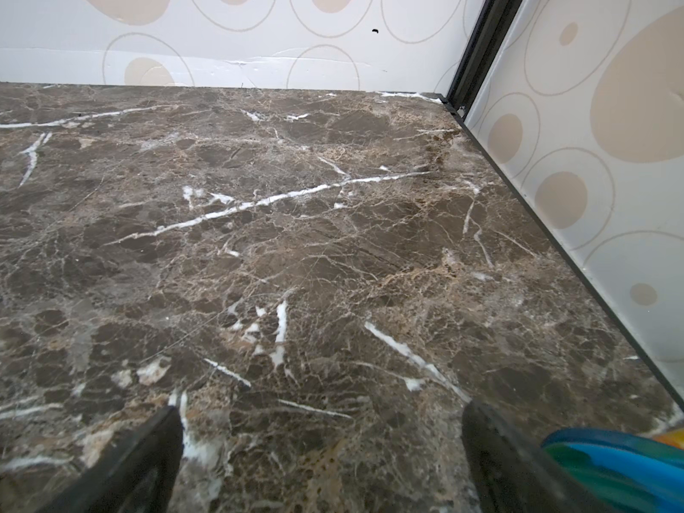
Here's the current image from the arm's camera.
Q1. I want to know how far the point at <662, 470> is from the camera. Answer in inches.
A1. about 3.9 in

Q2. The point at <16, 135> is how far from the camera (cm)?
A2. about 23.6 cm

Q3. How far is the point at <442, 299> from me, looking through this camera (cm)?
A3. about 20.5 cm

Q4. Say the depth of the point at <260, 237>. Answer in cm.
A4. about 21.2 cm

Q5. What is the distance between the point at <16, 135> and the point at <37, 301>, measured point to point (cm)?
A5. about 18.5 cm

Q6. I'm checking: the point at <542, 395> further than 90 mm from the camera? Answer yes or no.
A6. yes

